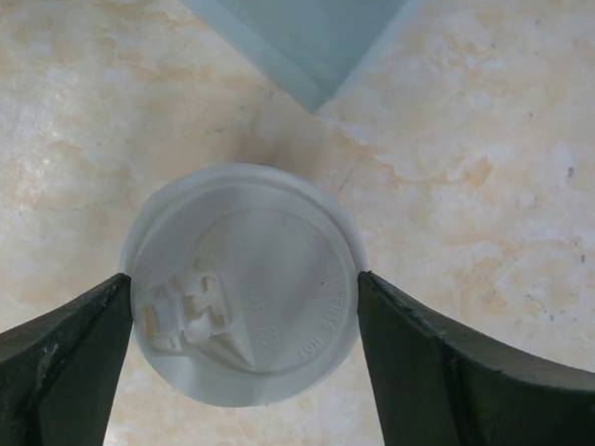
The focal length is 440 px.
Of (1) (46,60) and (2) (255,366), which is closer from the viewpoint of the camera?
(2) (255,366)

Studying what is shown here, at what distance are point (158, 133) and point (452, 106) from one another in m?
0.183

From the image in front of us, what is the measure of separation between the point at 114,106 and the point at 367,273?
201 millimetres

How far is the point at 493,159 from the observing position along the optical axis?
11.15 inches

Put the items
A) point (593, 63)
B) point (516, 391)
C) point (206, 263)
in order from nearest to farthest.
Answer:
point (516, 391)
point (206, 263)
point (593, 63)

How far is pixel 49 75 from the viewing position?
25.7 centimetres

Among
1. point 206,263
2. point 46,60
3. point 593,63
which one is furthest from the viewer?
point 593,63

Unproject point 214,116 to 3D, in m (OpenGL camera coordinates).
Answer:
(-0.052, 0.066, -0.267)

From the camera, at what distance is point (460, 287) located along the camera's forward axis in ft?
0.959

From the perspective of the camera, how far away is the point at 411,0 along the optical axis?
0.265 m

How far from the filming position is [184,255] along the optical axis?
141 mm

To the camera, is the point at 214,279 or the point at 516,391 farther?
the point at 214,279

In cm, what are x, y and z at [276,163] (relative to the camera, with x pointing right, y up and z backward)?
(-1.4, 3.7, -27.4)

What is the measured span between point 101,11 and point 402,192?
218 mm

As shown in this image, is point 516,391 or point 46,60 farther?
point 46,60

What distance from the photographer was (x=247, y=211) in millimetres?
141

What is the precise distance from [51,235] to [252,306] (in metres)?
0.192

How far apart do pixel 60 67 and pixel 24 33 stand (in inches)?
1.20

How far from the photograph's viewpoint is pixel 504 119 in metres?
0.281

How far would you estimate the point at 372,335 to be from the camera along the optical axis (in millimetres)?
134

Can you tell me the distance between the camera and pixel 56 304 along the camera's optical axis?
0.902 ft

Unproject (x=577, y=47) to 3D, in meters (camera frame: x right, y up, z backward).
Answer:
(0.169, 0.106, -0.278)

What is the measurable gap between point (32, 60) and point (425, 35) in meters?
0.243
